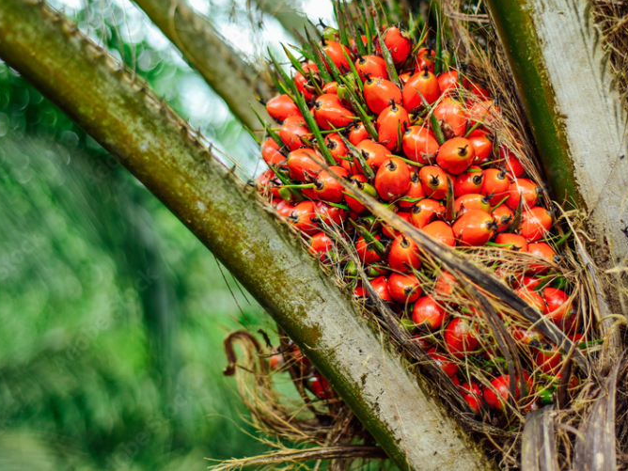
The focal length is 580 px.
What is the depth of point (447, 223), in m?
0.479
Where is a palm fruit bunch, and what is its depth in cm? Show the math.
Location: (425, 183)
Endpoints: (309, 45), (549, 400)
Size in the image = sqrt((549 - 309)**2 + (400 - 45)**2) = 429 px
Real size ~ 36.0 cm
Depth = focal length * real size / size in the image = 580 * 36.0 / 429 = 48.7 cm
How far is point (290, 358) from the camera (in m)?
0.588
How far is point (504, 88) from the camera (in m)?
0.519
